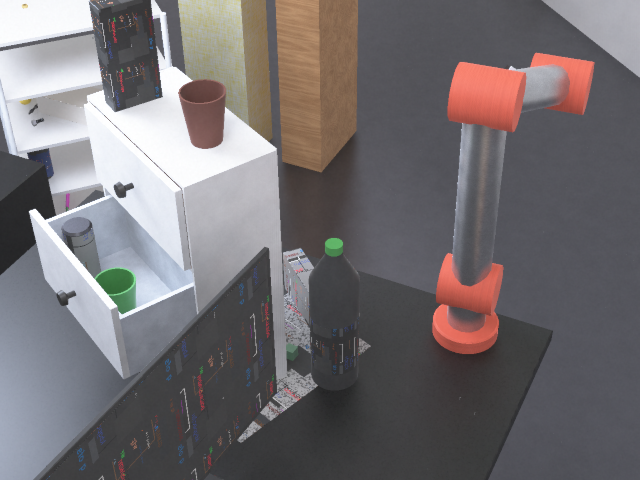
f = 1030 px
> Say how far the cup at (204, 111) is from the spot at (594, 243). Measure in m. Leave out the unit.
2.42
> What depth would a depth sensor at the camera report for the bottle at (334, 319) (m)? Leave out the unit.
1.77
> What's the camera depth reading for the spot at (624, 106) (m)? Leave out the unit.
4.39
> Find the distance between the can at (82, 243) and the camera. Measure in m. Leave out the unit.
1.77
> I'd like the distance from the camera to the spot at (133, 317). Measure in m. Leave out the unit.
1.62
> Find the depth of the spot at (594, 243). Measure in m. Leave out the unit.
3.68
> How far does the cup at (204, 111) lie from the point of view of this shot (m)? Leave out the unit.
1.56
